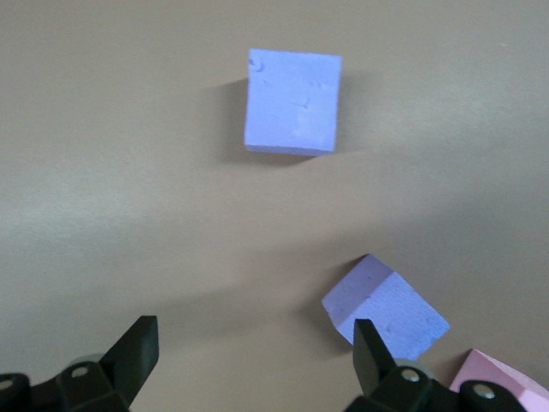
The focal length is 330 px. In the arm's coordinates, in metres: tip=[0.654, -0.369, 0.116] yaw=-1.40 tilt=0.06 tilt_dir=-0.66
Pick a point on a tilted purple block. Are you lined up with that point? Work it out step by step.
Tilted purple block: pixel (386, 306)
Where the gripper would land: (259, 275)
Error right in the image ≈ 0.089 m
Error up in the image ≈ -0.010 m
Image right, in the arm's axes = (cos(yaw), sin(yaw)) = (cos(-1.40), sin(-1.40)) = (0.170, -0.985)
Image up, in the arm's axes = (-sin(yaw), cos(yaw)) = (0.985, 0.170)
Move = error right * image right + error up * image up = 0.089 * (0.170, -0.985) + (-0.010) * (0.985, 0.170) = (0.005, -0.089) m
New position = tip + move = (0.654, -0.369) + (0.005, -0.089) = (0.659, -0.458) m
Distance to move = sqrt(0.005^2 + (-0.089)^2) = 0.089 m
Lined up (within 0.02 m)? 0.089 >= 0.02, so no
